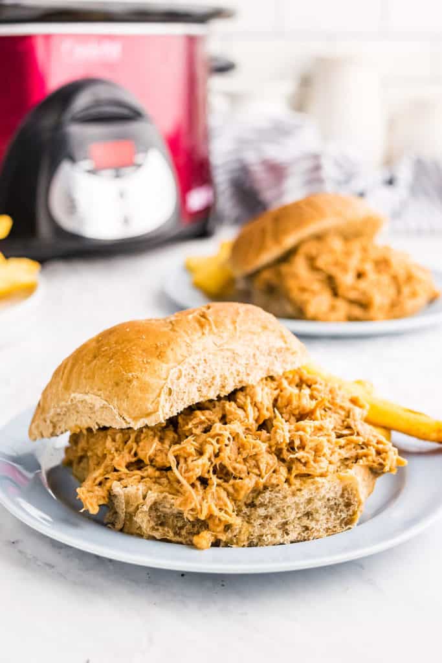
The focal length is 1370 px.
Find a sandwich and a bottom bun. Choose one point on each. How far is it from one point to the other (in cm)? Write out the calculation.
Sandwich: pixel (212, 432), depth ≈ 46.7 cm
Bottom bun: pixel (254, 513), depth ≈ 45.6 cm
Difference in the image plane ≈ 3.0 cm
Depth difference = 46.7 - 45.6 = 1.1 cm
Distance = sqrt(difference in the image plane^2 + depth difference^2) = sqrt(3.0^2 + 1.1^2) = 3.2 cm
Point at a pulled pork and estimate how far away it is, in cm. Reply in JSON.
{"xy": [235, 447], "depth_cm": 46.6}
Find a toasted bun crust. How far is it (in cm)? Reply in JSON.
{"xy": [164, 368], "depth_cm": 47.4}
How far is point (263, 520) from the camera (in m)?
0.457
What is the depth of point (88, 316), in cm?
78.9
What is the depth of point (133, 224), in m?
0.864
